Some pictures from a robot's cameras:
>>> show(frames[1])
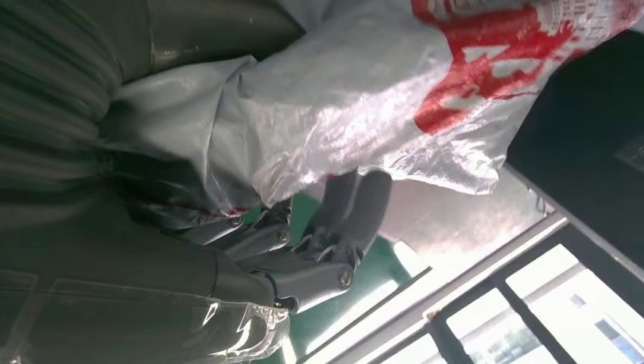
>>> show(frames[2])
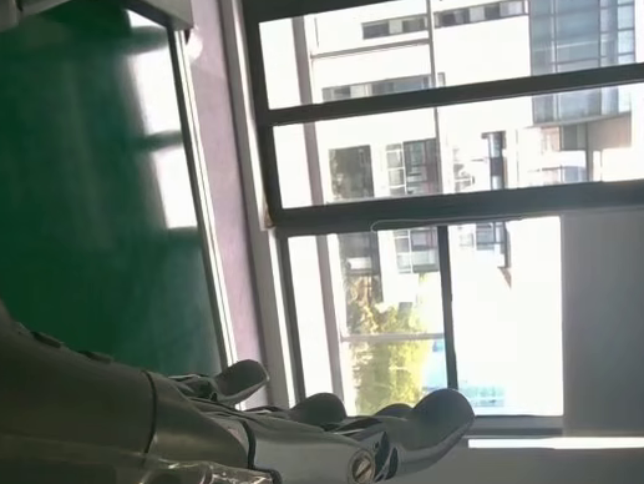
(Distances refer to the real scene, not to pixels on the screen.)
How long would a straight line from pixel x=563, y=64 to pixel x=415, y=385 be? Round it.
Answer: 211 cm
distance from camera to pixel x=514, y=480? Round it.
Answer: 301 cm
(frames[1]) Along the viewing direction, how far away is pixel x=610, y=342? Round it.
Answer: 227 cm
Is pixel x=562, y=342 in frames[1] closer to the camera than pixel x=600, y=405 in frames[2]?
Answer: Yes
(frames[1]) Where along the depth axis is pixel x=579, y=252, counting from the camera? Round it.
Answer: 260 cm
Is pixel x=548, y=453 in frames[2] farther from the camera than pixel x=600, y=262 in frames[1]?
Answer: Yes
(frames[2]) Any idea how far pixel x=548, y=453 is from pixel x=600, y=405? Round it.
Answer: 40 cm
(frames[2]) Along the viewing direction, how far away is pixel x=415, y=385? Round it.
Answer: 349 cm
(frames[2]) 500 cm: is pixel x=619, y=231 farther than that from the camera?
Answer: No
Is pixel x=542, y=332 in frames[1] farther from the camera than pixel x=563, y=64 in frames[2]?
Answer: No
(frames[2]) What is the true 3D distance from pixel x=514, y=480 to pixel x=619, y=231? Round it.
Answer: 152 cm
